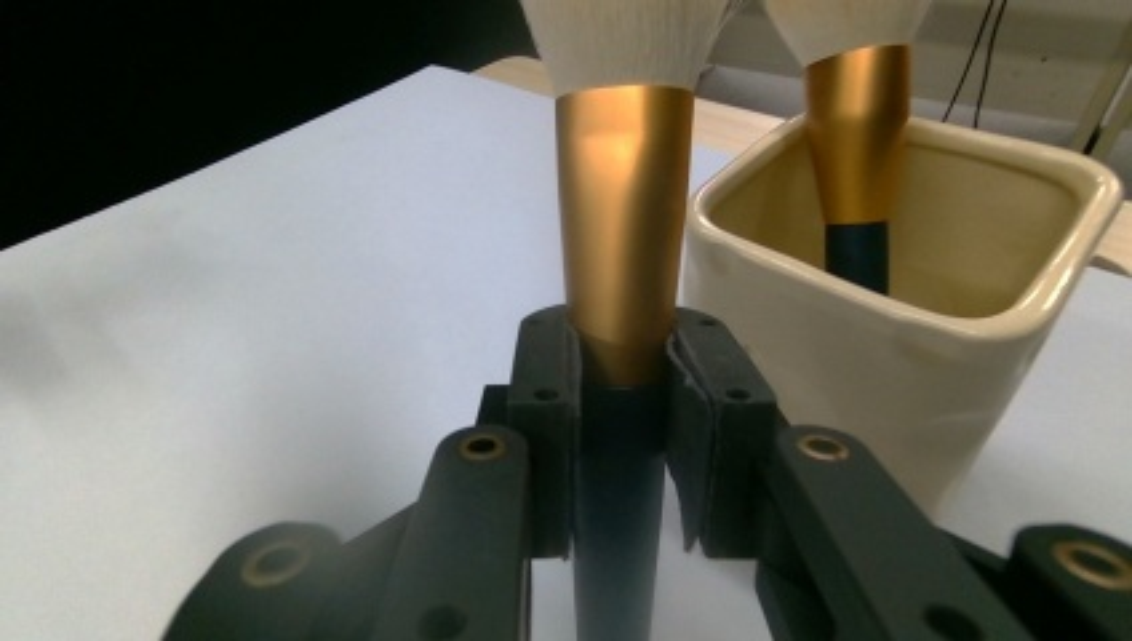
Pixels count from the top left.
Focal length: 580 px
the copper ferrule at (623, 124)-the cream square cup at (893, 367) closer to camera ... The copper ferrule.
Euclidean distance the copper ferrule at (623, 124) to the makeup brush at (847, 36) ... 106 mm.
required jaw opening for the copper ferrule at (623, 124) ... 18 mm.
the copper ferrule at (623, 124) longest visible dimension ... 42 mm.
